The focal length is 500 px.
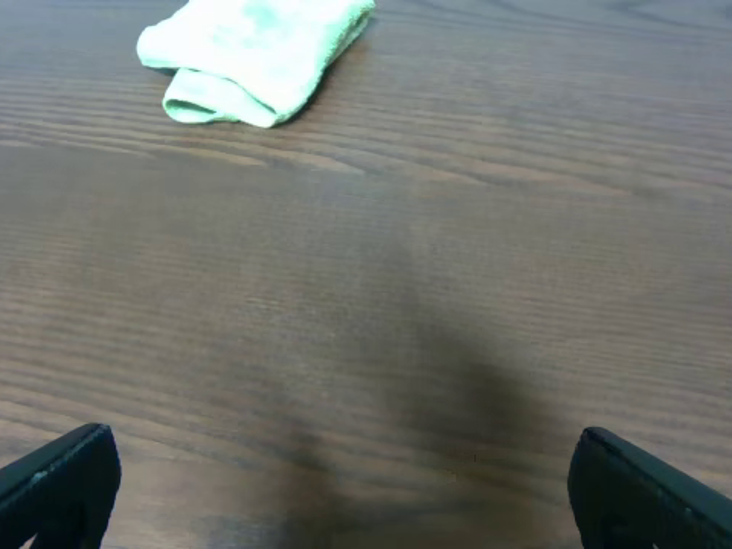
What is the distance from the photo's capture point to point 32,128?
320 mm

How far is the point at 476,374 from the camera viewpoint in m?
0.224

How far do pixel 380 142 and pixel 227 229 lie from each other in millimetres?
116

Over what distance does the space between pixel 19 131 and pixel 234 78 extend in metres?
0.150

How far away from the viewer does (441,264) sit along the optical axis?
0.859ft

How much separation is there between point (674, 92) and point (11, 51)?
50.8 cm

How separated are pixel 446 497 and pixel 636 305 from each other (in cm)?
13.7

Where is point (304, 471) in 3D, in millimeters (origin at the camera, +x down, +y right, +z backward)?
(78, -25, -195)

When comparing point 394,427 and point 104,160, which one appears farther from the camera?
point 104,160

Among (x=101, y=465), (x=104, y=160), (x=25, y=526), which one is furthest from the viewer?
(x=104, y=160)

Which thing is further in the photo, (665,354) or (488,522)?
(665,354)

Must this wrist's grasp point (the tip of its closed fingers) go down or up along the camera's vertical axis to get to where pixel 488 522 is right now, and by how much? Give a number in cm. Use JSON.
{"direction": "down", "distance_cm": 5.9}

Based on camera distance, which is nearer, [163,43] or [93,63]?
[163,43]

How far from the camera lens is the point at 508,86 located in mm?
364

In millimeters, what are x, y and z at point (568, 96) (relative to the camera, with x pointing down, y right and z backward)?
(-126, 143, -358)

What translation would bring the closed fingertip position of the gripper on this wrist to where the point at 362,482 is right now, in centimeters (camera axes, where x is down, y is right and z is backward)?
(4.8, 0.4, -9.9)

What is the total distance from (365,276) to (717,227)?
0.657ft

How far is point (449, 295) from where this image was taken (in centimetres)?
25.0

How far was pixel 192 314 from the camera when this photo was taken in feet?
0.777

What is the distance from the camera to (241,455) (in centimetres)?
19.8

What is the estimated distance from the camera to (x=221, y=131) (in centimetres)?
32.3

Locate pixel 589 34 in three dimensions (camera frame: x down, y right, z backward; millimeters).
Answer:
(-197, 183, -414)

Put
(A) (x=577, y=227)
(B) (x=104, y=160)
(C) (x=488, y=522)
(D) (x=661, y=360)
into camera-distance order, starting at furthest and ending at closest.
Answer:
(B) (x=104, y=160) → (A) (x=577, y=227) → (D) (x=661, y=360) → (C) (x=488, y=522)

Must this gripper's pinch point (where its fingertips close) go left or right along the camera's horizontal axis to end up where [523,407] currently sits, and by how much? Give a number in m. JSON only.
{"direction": "right", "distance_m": 0.073}

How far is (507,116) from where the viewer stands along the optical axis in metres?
0.342

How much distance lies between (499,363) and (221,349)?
0.417 ft

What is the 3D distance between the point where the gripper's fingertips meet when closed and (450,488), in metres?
0.117
